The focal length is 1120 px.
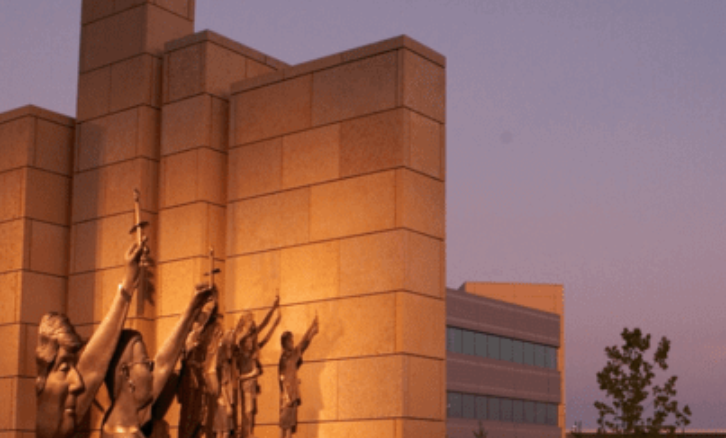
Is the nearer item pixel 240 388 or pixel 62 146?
pixel 240 388

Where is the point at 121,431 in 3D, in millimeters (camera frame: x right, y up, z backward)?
(-3439, -3057, -16372)

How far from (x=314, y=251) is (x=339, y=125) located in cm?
177

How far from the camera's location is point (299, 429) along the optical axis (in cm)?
1531

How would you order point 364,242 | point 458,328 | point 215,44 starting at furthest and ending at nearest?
point 458,328 → point 215,44 → point 364,242

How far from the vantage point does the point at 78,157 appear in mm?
19405

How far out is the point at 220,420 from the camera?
15.7 meters

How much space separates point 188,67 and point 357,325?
5.43 metres

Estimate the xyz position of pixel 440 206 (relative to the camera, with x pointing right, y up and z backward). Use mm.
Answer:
(1050, 170, -15202)

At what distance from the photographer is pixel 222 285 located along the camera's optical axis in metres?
17.0

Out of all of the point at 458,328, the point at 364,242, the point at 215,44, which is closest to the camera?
the point at 364,242

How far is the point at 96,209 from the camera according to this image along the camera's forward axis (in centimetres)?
1896

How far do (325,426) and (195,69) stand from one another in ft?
20.0

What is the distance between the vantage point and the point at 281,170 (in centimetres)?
1645

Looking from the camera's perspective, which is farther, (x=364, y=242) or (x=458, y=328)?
(x=458, y=328)

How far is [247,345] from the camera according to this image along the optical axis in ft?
51.8

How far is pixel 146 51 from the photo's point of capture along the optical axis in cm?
1853

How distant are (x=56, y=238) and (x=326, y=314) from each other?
6141mm

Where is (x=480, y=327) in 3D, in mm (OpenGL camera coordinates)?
(7825, -7232, -74571)

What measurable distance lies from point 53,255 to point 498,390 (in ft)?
194

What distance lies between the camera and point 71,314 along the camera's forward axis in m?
19.1

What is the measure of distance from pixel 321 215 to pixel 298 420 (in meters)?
2.85
